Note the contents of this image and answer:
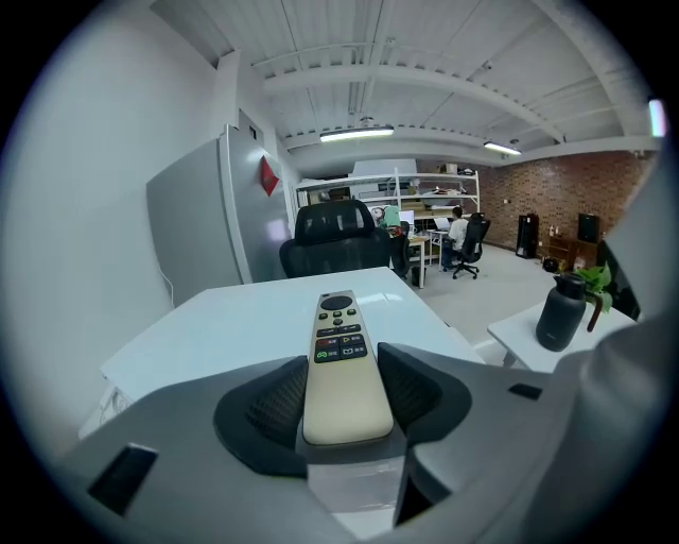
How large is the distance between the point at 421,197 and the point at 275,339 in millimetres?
3706

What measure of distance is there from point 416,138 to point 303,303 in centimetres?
412.7

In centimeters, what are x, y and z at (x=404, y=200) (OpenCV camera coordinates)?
(135.1, -147.0, 311.2)

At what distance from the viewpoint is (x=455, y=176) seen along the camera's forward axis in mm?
2734

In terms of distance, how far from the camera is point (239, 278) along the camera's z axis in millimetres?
517

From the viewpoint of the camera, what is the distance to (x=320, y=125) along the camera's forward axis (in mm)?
2295

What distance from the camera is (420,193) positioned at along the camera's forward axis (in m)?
3.103

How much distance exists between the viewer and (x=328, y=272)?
710mm

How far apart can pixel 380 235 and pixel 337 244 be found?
0.686 feet

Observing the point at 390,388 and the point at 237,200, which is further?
the point at 237,200

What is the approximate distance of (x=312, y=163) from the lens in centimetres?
300.4

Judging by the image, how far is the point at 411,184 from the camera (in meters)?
3.140

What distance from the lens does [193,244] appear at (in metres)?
0.482

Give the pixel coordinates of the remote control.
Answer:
(342, 362)

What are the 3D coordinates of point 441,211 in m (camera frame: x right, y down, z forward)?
(2.106, -1.201, 2.914)

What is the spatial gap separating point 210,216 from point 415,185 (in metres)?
3.749

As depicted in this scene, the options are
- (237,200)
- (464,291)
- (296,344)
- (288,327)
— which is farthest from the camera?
(464,291)
